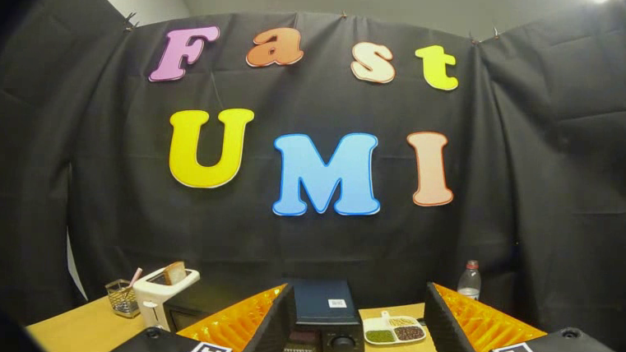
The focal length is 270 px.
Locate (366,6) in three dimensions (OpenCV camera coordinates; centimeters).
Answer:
(20.8, -96.3, 103.5)

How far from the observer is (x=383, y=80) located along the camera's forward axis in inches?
36.94

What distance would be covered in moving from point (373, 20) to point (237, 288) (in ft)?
4.46

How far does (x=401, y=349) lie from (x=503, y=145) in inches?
34.31

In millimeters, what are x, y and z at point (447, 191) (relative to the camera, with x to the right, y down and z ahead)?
(486, 64, 874)

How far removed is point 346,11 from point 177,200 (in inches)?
46.57

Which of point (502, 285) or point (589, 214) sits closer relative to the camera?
point (589, 214)

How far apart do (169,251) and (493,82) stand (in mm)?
1470

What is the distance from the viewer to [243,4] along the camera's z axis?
3.228 feet

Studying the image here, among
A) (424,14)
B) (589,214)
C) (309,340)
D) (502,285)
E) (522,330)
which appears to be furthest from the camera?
(424,14)

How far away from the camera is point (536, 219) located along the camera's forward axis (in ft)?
2.01

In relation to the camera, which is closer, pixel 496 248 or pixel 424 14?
pixel 496 248

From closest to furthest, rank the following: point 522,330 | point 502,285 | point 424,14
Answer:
1. point 522,330
2. point 502,285
3. point 424,14

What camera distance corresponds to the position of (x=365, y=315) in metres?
0.67

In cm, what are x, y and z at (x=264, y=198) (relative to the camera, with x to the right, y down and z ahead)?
(-15.8, 8.2, 84.3)

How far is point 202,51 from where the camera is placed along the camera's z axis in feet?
2.98

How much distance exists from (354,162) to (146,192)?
759 mm

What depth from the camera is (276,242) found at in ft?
2.70

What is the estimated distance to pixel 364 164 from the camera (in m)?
0.88

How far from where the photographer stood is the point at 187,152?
0.85m

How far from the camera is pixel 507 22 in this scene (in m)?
0.86

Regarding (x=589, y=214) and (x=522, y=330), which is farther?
(x=589, y=214)

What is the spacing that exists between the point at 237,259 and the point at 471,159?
0.93 meters
